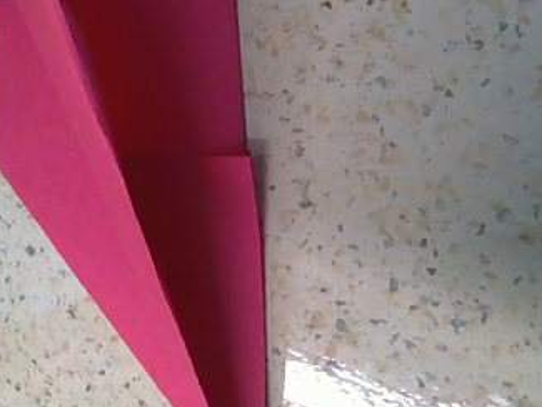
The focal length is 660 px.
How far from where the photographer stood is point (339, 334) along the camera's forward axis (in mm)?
143

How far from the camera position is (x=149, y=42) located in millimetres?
159

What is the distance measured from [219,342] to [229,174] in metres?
0.041

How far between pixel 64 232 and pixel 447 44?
11.9cm

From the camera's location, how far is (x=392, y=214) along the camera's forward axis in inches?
5.28

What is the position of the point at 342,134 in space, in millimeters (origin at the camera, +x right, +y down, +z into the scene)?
(15, -15, 139)

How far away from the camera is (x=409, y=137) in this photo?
0.131 m

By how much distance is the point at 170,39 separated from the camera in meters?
0.157

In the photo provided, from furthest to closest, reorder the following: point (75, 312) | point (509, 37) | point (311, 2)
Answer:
point (75, 312)
point (311, 2)
point (509, 37)

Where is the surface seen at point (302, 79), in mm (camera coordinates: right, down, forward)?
(7, -27, 143)

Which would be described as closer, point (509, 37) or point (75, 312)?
point (509, 37)

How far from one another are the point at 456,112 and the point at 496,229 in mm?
24

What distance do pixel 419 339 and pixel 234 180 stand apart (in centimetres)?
5.5

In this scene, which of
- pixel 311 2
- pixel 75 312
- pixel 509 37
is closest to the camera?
pixel 509 37

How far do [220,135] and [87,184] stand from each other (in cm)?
4.7

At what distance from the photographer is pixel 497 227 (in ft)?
0.403

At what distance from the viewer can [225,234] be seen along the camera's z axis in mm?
155

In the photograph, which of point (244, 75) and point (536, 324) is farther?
point (244, 75)

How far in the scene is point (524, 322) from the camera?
4.79 inches

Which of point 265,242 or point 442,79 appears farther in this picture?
point 265,242

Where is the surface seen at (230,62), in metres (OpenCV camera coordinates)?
(-0.009, -0.032, 0.151)

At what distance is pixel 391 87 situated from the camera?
132mm
